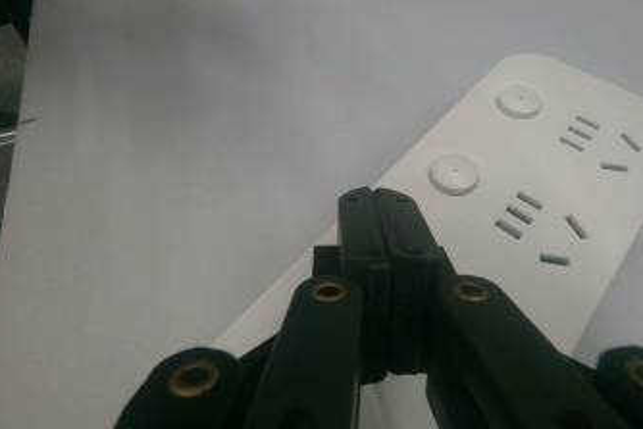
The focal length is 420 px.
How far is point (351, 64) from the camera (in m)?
0.214
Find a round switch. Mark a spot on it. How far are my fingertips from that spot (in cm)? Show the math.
Where the fingertips would meet: pixel (359, 222), depth: about 11.2 cm
Round switch: pixel (453, 170), depth: about 13.1 cm
Forward = object depth - fingertip depth = 13.1 - 11.2 = 1.9 cm
Right of the fingertips: about 3.1 cm
Down from the fingertips: about -1.5 cm
Distance = sqrt(forward^2 + right^2 + down^2) = sqrt(1.9^2 + 3.1^2 + (-1.5)^2) = 3.9 cm
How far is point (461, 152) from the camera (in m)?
0.137
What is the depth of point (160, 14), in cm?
24.1
